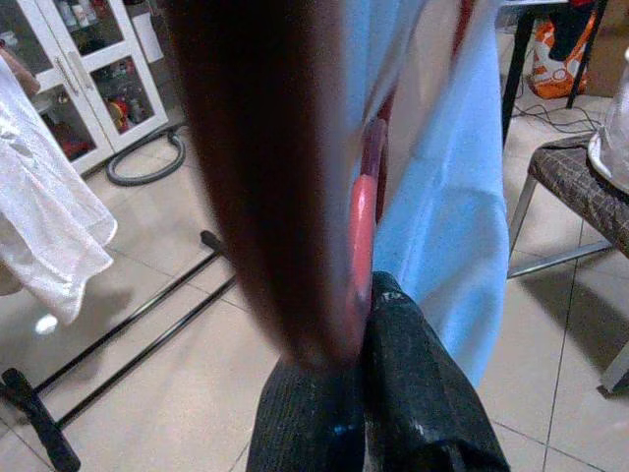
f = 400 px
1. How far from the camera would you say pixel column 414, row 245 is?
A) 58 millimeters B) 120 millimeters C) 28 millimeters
B
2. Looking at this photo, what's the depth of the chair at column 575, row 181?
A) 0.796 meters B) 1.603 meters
A
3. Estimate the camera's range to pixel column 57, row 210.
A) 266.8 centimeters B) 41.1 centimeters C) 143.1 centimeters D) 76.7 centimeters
D
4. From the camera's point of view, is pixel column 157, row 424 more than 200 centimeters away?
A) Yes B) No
B
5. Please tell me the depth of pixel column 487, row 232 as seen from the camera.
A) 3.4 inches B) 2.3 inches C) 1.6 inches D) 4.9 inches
D
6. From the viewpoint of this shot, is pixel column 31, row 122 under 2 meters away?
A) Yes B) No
A
